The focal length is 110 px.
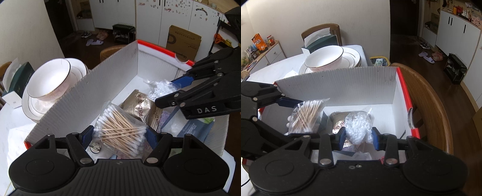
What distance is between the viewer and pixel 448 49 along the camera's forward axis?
4.310ft

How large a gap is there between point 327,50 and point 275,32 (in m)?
1.24

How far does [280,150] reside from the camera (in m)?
0.06

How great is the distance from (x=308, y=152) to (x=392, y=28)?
2.90 metres

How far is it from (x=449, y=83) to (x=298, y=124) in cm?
185.0

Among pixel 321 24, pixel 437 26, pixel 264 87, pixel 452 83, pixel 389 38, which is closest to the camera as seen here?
pixel 264 87

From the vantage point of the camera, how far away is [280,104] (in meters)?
0.17

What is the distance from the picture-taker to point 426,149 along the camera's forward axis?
7.0cm

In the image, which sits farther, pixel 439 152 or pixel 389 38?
pixel 389 38

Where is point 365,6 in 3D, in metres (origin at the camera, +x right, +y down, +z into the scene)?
(0.059, -0.912, 0.773)

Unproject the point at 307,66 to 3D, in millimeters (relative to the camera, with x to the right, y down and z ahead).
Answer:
(-137, -96, 262)

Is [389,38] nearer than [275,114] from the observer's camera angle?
No

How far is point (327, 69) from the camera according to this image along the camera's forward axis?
269 mm

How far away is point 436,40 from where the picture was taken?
63.53 inches

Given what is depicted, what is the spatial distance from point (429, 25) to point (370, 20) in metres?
1.83

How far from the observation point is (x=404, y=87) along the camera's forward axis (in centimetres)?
15.6

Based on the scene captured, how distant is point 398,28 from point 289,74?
8.953 feet

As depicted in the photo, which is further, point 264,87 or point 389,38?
point 389,38

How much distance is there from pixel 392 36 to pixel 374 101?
2680 mm

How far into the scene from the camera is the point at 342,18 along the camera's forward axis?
2.848ft

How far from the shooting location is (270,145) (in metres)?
0.09

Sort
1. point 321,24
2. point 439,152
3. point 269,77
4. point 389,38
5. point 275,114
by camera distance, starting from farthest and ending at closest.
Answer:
point 389,38 > point 321,24 > point 269,77 > point 275,114 > point 439,152

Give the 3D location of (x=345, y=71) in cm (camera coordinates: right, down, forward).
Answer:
(-2.6, -5.8, 19.8)
